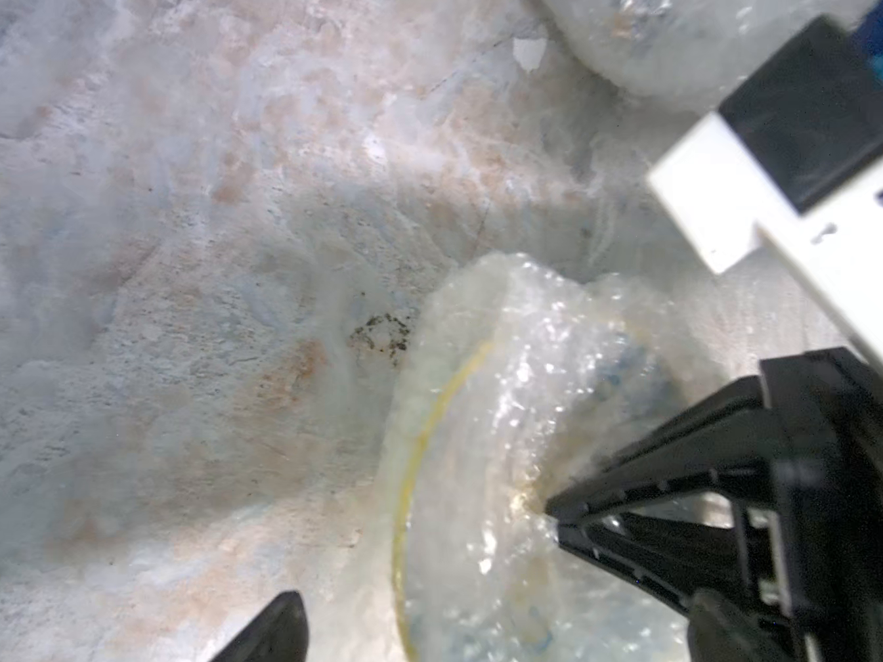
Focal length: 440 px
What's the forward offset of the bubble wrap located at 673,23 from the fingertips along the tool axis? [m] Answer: Around 0.121 m to go.
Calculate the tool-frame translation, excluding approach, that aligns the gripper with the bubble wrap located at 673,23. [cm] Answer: Shift 6.0 cm right and 11.4 cm up.
